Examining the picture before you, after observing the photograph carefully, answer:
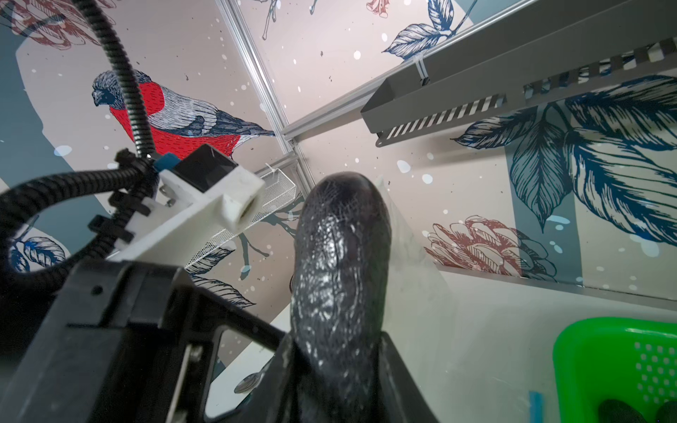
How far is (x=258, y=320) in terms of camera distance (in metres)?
0.117

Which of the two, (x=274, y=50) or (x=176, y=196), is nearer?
(x=176, y=196)

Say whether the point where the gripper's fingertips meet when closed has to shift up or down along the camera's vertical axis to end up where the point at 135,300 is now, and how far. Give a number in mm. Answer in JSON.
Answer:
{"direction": "up", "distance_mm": 23}

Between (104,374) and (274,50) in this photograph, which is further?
(274,50)

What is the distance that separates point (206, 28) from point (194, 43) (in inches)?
2.22

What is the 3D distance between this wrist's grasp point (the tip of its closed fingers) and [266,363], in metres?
0.537

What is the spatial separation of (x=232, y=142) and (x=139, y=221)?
597 mm

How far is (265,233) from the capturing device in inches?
28.42

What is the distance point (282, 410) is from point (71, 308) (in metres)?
0.067

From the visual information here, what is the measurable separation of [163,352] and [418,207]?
1.862 feet

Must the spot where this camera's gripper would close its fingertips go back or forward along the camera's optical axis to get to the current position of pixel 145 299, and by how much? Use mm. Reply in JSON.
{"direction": "back", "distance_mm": 18}

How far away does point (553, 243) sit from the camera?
43.0 cm

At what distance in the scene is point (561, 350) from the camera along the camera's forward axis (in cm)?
25.7

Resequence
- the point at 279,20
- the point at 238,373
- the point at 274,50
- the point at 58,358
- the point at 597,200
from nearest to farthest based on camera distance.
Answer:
the point at 58,358, the point at 597,200, the point at 238,373, the point at 279,20, the point at 274,50

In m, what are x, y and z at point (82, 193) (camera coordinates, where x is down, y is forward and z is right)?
(-0.006, 0.100, -0.107)

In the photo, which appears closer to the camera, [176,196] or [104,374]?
[104,374]

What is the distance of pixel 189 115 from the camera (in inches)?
23.42

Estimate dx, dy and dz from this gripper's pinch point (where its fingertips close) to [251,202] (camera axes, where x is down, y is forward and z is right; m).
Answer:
(-0.055, 0.055, -0.054)

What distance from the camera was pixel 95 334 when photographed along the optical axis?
6.8 cm

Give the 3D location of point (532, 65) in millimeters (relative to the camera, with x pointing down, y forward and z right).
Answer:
(-126, 224, 185)

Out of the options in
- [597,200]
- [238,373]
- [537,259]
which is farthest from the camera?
[238,373]

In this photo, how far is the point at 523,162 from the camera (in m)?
0.409

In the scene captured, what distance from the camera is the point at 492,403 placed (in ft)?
1.045

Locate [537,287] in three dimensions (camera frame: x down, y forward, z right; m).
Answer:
(0.138, 0.446, 0.379)

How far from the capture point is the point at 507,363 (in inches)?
13.83

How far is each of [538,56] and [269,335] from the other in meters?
0.306

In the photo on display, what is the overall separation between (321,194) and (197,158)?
0.313 feet
